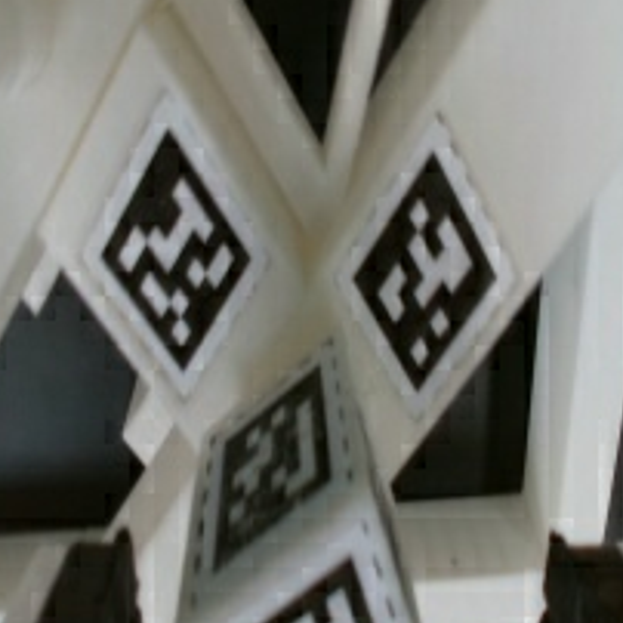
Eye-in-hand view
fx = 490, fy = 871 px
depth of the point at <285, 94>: 96 mm
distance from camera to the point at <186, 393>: 98 mm
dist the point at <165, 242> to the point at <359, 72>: 41 mm
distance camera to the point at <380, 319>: 96 mm
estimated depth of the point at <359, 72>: 94 mm
